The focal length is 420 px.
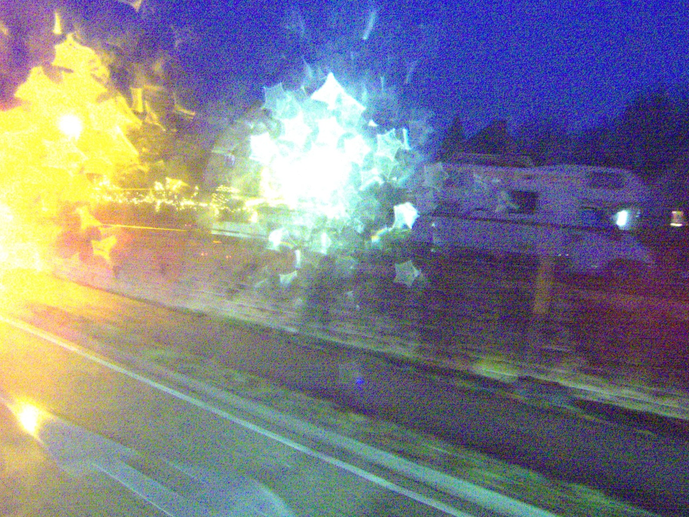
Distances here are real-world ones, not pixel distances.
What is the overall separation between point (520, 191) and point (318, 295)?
5.66m

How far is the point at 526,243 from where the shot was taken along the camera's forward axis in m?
10.5

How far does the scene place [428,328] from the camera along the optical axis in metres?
8.62

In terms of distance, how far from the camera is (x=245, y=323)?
933 centimetres

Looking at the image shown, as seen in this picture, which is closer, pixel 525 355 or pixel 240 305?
pixel 525 355

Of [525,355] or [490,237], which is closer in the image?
[525,355]

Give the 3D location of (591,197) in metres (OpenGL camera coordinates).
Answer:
(5.94, 1.39, -10.28)

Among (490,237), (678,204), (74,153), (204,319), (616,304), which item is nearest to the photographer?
(616,304)

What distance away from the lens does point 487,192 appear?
10830mm

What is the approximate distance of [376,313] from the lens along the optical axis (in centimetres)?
888

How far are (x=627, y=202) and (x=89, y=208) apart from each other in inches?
582

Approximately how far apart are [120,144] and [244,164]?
21.6 metres

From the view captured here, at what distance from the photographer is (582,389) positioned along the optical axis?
7815 mm

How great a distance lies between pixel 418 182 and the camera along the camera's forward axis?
37.0ft

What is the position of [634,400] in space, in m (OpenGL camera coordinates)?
(5.21, -2.46, -7.60)

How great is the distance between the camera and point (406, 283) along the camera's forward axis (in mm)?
8841

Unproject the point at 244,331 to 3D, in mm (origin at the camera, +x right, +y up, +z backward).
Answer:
(-2149, -1511, -9075)

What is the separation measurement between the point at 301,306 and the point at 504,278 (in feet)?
13.9

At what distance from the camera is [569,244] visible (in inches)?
333

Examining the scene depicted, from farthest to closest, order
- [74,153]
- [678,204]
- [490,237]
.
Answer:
[678,204]
[74,153]
[490,237]

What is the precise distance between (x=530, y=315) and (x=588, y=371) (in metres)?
1.38

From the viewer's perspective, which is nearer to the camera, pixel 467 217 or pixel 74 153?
pixel 467 217

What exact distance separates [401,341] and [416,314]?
0.61 meters
